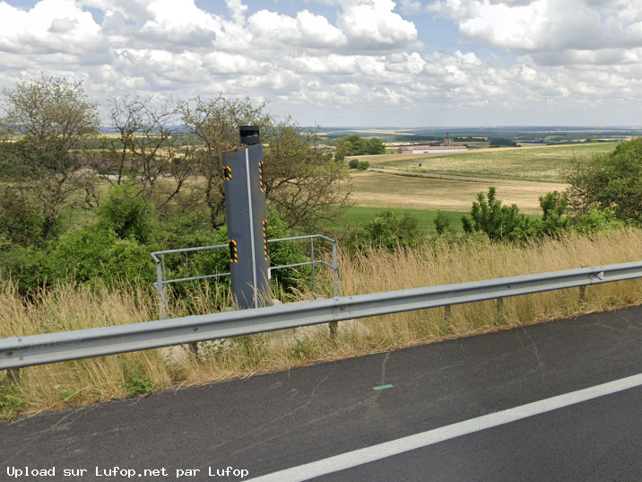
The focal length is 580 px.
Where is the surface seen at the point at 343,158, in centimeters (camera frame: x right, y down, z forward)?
(91, -328, 2284)

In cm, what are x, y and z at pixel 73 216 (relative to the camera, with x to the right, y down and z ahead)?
(-847, -83, 1978)

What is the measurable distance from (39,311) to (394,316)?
3787 millimetres

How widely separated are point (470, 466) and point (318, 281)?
575 centimetres

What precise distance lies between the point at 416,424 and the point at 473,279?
3692 mm

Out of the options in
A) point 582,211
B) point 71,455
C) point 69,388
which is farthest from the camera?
point 582,211

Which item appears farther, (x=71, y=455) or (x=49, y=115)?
(x=49, y=115)

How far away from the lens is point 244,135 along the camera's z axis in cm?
675

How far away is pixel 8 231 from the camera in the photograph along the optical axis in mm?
18853

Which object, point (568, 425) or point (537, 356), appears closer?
point (568, 425)

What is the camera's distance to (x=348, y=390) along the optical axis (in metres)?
4.55

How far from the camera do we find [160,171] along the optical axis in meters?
21.0

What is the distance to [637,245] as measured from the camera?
8.72 meters

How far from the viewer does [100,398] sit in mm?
4439

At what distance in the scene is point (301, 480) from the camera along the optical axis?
3274mm

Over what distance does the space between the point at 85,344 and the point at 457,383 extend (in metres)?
2.95

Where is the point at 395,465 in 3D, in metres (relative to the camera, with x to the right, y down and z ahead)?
(0.45, 1.34, 3.43)

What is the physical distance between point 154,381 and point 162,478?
1405mm

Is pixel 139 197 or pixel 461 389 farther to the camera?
pixel 139 197

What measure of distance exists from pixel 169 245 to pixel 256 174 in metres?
10.9

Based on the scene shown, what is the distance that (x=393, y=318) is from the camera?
5949 mm

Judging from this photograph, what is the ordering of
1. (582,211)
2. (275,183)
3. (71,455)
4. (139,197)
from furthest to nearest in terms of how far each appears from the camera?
1. (582,211)
2. (275,183)
3. (139,197)
4. (71,455)

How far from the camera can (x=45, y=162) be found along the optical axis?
1929 cm
